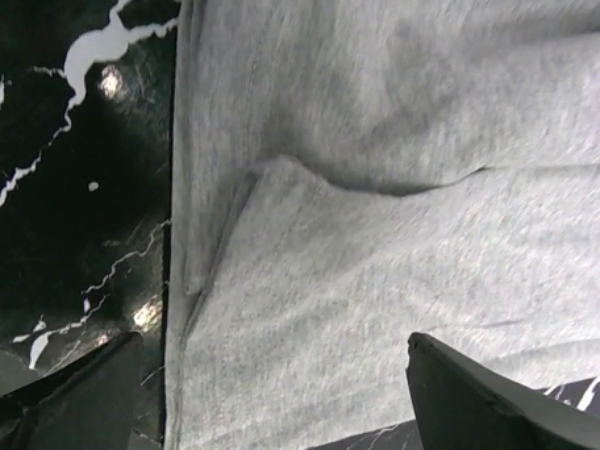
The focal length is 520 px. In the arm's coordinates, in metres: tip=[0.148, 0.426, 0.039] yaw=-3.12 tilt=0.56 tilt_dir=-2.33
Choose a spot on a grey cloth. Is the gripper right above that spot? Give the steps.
Grey cloth: at (440, 148)
Spot straight below the gripper: (241, 306)
Error right in the image ≈ 0.056 m
Error up in the image ≈ 0.051 m
Image right, in the arm's axes = (cos(yaw), sin(yaw)) = (cos(-3.12), sin(-3.12)) = (-1.000, -0.022)
Image up, in the arm's axes = (-sin(yaw), cos(yaw)) = (0.022, -1.000)
Move = error right * image right + error up * image up = 0.056 * (-1.000, -0.022) + 0.051 * (0.022, -1.000) = (-0.055, -0.052) m
Goal = tip + move = (0.148, 0.426) + (-0.055, -0.052) = (0.093, 0.374) m
Distance to move = sqrt((-0.055)^2 + (-0.052)^2) = 0.076 m
Lined up (within 0.02 m)? 0.076 >= 0.02, so no
